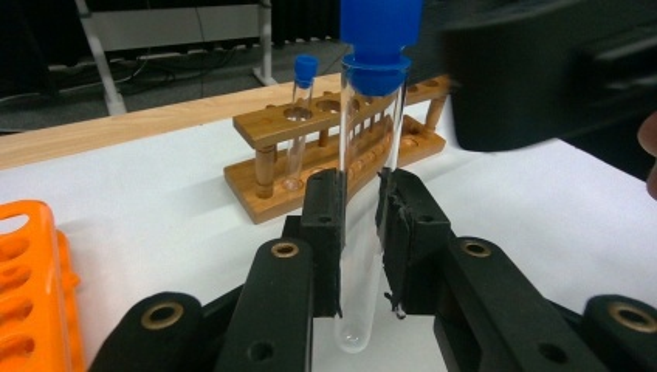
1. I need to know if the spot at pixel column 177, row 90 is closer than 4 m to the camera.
yes
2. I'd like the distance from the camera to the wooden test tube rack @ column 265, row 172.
0.27 m
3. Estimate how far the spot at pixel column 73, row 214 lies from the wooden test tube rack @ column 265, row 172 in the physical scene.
0.16 m
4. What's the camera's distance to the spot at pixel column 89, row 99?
1.57 m
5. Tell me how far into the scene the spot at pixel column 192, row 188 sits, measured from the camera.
0.31 m
